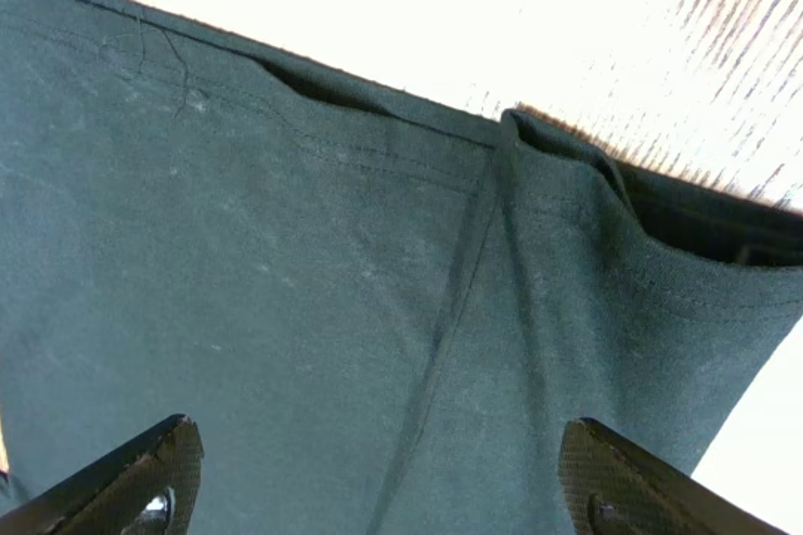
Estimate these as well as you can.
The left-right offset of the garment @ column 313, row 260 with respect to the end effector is 28 mm to the left.
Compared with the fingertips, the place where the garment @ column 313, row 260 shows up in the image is higher.
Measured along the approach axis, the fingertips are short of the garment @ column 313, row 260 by 108 mm.
